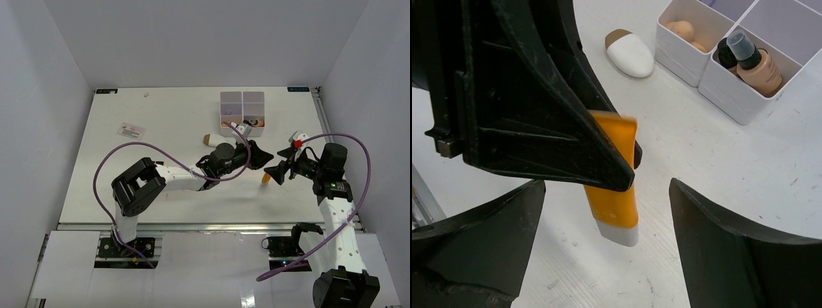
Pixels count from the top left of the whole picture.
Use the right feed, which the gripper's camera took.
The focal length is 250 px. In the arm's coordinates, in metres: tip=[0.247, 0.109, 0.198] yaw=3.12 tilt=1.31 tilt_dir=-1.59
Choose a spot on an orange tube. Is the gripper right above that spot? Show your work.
Orange tube: pixel (614, 193)
Spot straight below the gripper: (606, 185)
Gap right in the picture ≈ 0.004 m
Gap up in the picture ≈ -0.005 m
Picture right, in the arm's axes = (cos(yaw), sin(yaw)) = (cos(3.12), sin(3.12)) = (-1.000, 0.022)
Picture up, in the arm's axes = (-sin(yaw), cos(yaw)) = (-0.022, -1.000)
Move = gap right · picture right + gap up · picture up = 0.004 · (-1.000, 0.022) + (-0.005) · (-0.022, -1.000) = (-0.004, 0.005) m
Goal = tip + move = (0.247, 0.109) + (-0.004, 0.005) = (0.243, 0.114) m
Length of the move = √((-0.004)² + 0.005²) = 0.006 m
Lined up (within 0.02 m)? 0.006 < 0.02, so yes
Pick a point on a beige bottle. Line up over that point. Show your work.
Beige bottle: pixel (758, 67)
Spot straight below the gripper: (606, 185)
Gap right in the picture ≈ 0.162 m
Gap up in the picture ≈ 0.161 m
Picture right, in the arm's axes = (cos(yaw), sin(yaw)) = (cos(3.12), sin(3.12)) = (-1.000, 0.022)
Picture up, in the arm's axes = (-sin(yaw), cos(yaw)) = (-0.022, -1.000)
Move = gap right · picture right + gap up · picture up = 0.162 · (-1.000, 0.022) + 0.161 · (-0.022, -1.000) = (-0.166, -0.157) m
Goal = tip + move = (0.247, 0.109) + (-0.166, -0.157) = (0.081, -0.048) m
Length of the move = √((-0.166)² + (-0.157)²) = 0.228 m
Lined up before the move (within 0.02 m)? 0.228 ≥ 0.02, so no
